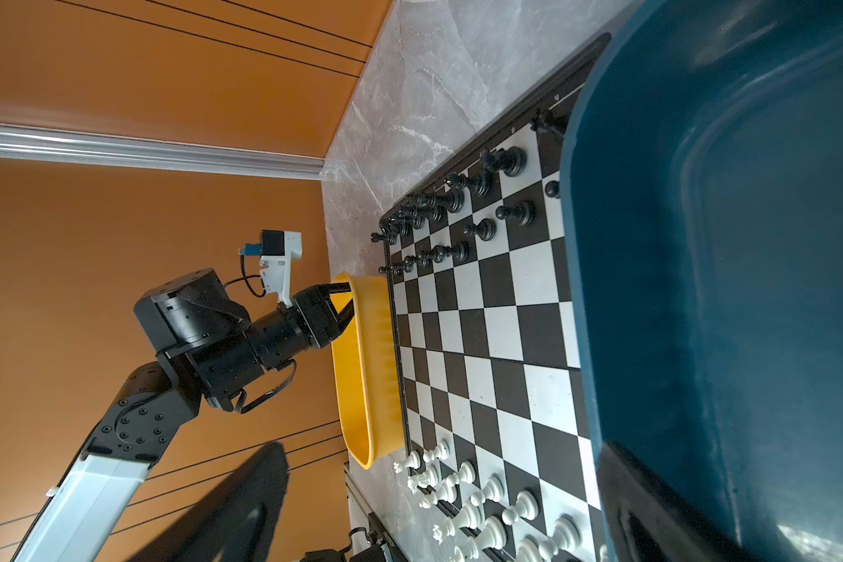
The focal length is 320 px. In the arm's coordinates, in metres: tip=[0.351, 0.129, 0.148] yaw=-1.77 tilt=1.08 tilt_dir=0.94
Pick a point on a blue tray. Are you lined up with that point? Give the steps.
Blue tray: pixel (733, 161)
Going straight down, the gripper lands at: (580, 401)
Gap right in the picture ≈ 0.024 m
Gap up in the picture ≈ 0.090 m
Picture right, in the arm's axes = (cos(yaw), sin(yaw)) = (cos(-1.77), sin(-1.77)) = (-0.198, -0.980)
Picture up, in the arm's axes = (-sin(yaw), cos(yaw)) = (0.980, -0.198)
Move = gap right × picture right + gap up × picture up = 0.024 × (-0.198, -0.980) + 0.090 × (0.980, -0.198) = (0.083, -0.041) m
Target = tip + move = (0.351, 0.129) + (0.083, -0.041) = (0.434, 0.088) m
Length of the move = √(0.083² + (-0.041)²) = 0.093 m
Lined up (within 0.02 m)? 0.093 ≥ 0.02, so no
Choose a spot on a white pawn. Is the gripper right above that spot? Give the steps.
White pawn: pixel (524, 509)
Going straight down, the gripper lands at: (580, 401)
Gap right in the picture ≈ -0.066 m
Gap up in the picture ≈ -0.107 m
Picture right, in the arm's axes = (cos(yaw), sin(yaw)) = (cos(-1.77), sin(-1.77)) = (-0.198, -0.980)
Picture up, in the arm's axes = (-sin(yaw), cos(yaw)) = (0.980, -0.198)
Move = gap right × picture right + gap up × picture up = -0.066 × (-0.198, -0.980) + (-0.107) × (0.980, -0.198) = (-0.092, 0.086) m
Target = tip + move = (0.351, 0.129) + (-0.092, 0.086) = (0.259, 0.215) m
Length of the move = √((-0.092)² + 0.086²) = 0.126 m
Lined up (within 0.02 m)? 0.126 ≥ 0.02, so no
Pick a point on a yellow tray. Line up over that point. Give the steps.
Yellow tray: pixel (363, 347)
Going straight down, the gripper lands at: (580, 401)
Gap right in the picture ≈ -0.304 m
Gap up in the picture ≈ -0.060 m, after correcting for the viewing angle (in raw pixels, the point is above the landing spot)
Picture right, in the arm's axes = (cos(yaw), sin(yaw)) = (cos(-1.77), sin(-1.77)) = (-0.198, -0.980)
Picture up, in the arm's axes = (-sin(yaw), cos(yaw)) = (0.980, -0.198)
Move = gap right × picture right + gap up × picture up = -0.304 × (-0.198, -0.980) + (-0.060) × (0.980, -0.198) = (0.001, 0.310) m
Target = tip + move = (0.351, 0.129) + (0.001, 0.310) = (0.352, 0.439) m
Length of the move = √(0.001² + 0.310²) = 0.310 m
Already lined up (within 0.02 m)? 0.310 ≥ 0.02, so no
